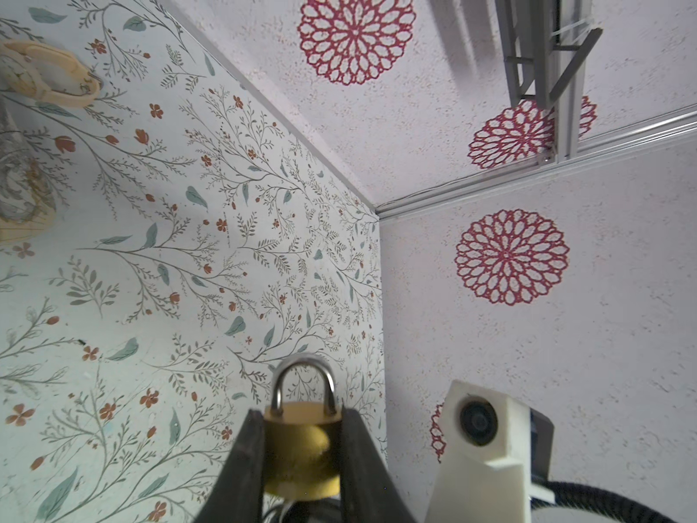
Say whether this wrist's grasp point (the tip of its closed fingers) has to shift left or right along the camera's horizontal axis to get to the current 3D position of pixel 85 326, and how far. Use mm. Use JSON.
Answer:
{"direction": "left", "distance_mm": 213}

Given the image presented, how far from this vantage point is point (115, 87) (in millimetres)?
274

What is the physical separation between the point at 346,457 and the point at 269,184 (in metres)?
0.442

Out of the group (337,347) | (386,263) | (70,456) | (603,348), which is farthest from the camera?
(386,263)

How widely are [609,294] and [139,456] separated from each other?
76.3 centimetres

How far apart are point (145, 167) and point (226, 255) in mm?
131

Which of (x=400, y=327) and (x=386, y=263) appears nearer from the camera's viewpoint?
(x=400, y=327)

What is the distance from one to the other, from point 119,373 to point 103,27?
335 mm

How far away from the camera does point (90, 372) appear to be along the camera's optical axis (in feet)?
0.727

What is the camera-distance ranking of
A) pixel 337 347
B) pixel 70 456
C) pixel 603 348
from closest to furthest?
1. pixel 70 456
2. pixel 337 347
3. pixel 603 348

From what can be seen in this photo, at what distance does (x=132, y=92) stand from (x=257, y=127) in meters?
0.194

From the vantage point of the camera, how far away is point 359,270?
687 millimetres

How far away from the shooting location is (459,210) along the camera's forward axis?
796 mm

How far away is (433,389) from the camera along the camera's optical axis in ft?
2.326

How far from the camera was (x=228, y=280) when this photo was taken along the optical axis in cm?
36.2

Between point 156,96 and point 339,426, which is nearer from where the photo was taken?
point 339,426

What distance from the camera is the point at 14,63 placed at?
188 mm

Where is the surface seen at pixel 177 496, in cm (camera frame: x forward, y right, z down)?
(26.9, -17.0, 21.8)

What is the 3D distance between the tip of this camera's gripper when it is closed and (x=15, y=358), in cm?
24.9

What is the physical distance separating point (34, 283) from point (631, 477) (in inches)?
32.36

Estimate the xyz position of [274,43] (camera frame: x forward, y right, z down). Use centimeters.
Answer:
(44.8, -11.9, -32.3)

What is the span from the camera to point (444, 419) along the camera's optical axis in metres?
0.173

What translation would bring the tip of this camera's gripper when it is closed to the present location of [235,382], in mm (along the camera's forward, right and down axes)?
(255, -127, 91)

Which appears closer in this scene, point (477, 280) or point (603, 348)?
point (603, 348)

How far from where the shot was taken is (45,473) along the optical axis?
18.8cm

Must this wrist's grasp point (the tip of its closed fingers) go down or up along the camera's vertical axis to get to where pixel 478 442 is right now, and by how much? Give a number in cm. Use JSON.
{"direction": "down", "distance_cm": 3.5}

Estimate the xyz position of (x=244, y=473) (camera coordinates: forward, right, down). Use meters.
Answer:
(0.063, -0.023, 0.044)
